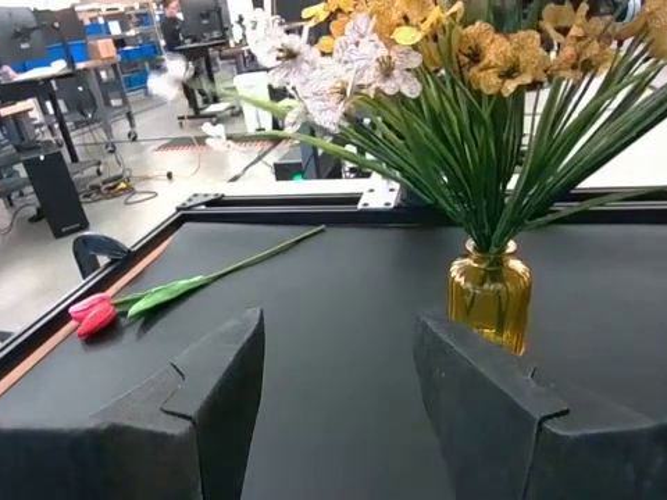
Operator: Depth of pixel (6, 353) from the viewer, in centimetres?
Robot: 42.9 cm.
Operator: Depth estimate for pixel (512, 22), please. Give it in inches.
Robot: 9.4 in.
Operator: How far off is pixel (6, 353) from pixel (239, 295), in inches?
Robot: 9.5 in.
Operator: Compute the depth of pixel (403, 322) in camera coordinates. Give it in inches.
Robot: 16.8 in.
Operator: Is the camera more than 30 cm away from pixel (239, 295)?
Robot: Yes.
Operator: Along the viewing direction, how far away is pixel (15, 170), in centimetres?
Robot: 347.8 cm.
